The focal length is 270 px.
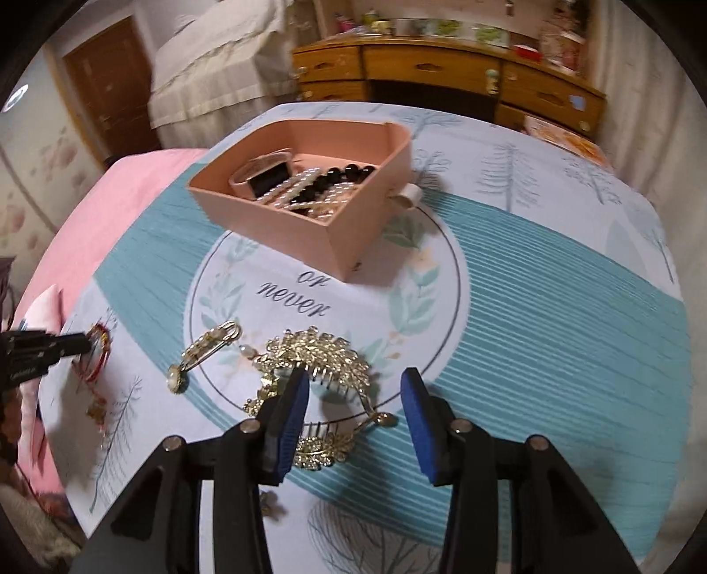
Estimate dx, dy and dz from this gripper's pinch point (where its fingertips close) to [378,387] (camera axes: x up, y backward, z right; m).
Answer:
(-0.006, -0.005, 0.011)

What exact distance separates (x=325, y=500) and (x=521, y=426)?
0.350ft

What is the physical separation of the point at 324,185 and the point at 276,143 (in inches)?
4.14

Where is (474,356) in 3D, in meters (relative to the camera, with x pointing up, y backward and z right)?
(-0.029, -0.135, 0.065)

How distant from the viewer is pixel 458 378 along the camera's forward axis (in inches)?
5.15

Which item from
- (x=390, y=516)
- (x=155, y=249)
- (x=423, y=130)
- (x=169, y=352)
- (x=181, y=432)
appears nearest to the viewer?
(x=390, y=516)

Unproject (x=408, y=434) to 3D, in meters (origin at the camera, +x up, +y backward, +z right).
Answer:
(-0.064, -0.120, 0.027)

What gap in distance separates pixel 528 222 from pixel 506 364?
123mm

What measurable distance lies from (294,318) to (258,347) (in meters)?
0.028

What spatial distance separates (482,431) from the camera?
0.072 metres

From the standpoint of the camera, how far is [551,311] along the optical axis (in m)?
0.139

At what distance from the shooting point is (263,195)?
0.737 ft

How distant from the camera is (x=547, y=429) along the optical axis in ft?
0.348

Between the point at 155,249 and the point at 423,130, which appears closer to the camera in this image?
the point at 155,249

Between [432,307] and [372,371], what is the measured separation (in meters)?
0.052

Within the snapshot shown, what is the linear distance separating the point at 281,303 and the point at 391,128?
0.546 ft

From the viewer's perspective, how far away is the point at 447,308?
5.96 inches

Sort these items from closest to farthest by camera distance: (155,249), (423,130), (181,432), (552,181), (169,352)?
(181,432) → (169,352) → (552,181) → (155,249) → (423,130)

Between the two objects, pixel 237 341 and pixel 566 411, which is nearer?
pixel 566 411

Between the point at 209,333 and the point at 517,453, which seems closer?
the point at 517,453

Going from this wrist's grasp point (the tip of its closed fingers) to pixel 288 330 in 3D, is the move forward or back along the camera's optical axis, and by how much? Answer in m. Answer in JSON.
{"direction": "forward", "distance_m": 0.029}

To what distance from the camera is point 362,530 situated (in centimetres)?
9.7

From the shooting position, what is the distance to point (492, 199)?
0.193m

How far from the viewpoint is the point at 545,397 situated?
115mm

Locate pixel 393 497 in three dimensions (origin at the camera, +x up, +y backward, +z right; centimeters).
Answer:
(-9.3, -10.5, 1.9)

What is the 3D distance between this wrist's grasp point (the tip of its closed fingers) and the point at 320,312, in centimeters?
5.0

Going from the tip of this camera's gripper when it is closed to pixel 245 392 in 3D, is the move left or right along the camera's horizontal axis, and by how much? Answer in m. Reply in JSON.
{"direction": "left", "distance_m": 0.064}
